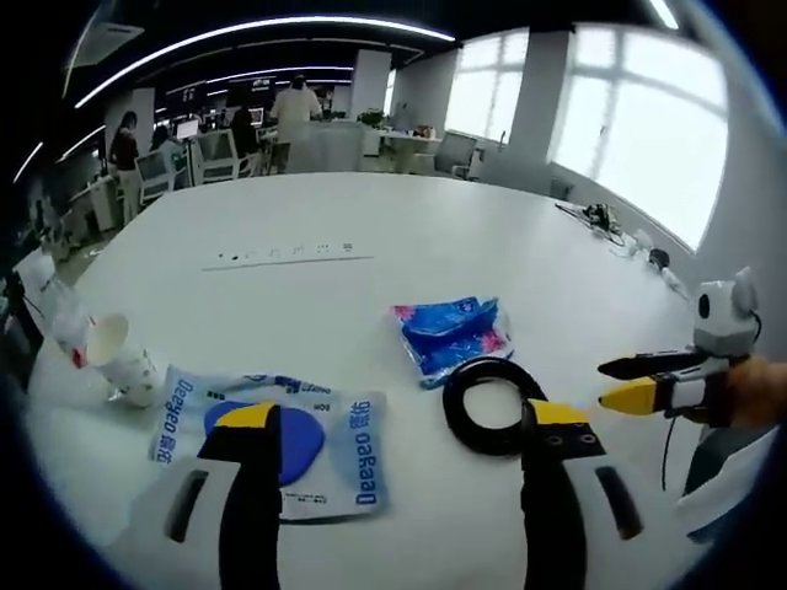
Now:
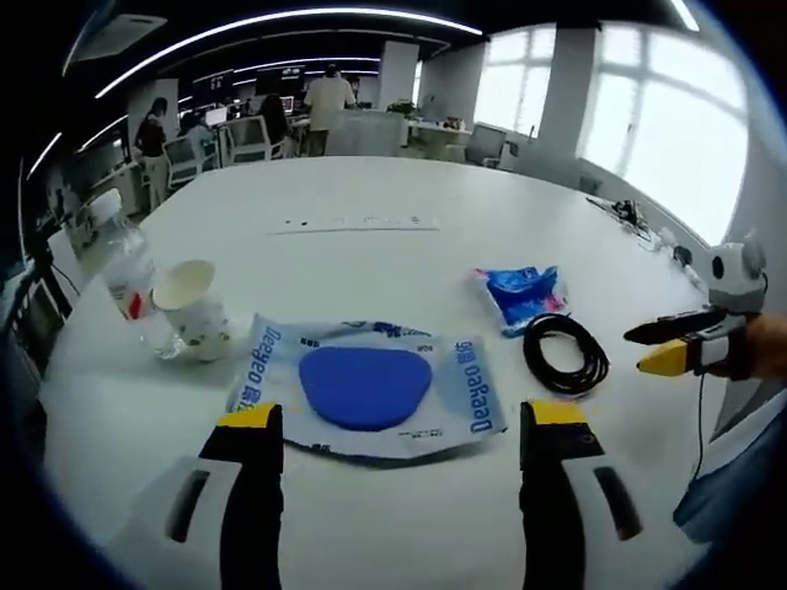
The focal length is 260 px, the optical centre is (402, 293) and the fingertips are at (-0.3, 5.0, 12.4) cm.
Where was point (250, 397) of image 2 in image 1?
[167, 445]
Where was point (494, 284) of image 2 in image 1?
[412, 328]
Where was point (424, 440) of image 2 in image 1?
[309, 505]
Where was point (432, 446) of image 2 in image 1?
[316, 512]
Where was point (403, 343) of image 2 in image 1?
[301, 400]
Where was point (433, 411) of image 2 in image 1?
[322, 475]
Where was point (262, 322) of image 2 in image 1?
[175, 375]
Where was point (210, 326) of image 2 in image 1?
[132, 378]
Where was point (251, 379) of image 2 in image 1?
[167, 428]
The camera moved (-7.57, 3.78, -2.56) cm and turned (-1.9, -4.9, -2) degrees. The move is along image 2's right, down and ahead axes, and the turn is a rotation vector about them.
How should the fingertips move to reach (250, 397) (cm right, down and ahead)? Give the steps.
Same point in image 1: (167, 445)
Lens distortion: too large to triangulate
Depth ≈ 16.9 cm
Right of the camera ≈ -12.1 cm
Down from the camera ≈ 8.3 cm
Offset = (right, down, depth) - fingertips = (-12.1, 8.3, 16.9) - (-0.3, 5.0, 12.4) = (-11.8, 3.3, 4.5) cm
Between the fingers? no
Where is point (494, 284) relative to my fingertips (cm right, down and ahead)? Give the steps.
Same point in image 1: (412, 328)
Lens distortion: too large to triangulate
Depth ≈ 28.6 cm
Right of the camera ≈ 10.7 cm
Down from the camera ≈ -1.0 cm
Offset = (right, down, depth) - fingertips = (10.7, -1.0, 28.6) - (-0.3, 5.0, 12.4) = (11.0, -6.0, 16.2) cm
Between the fingers? no
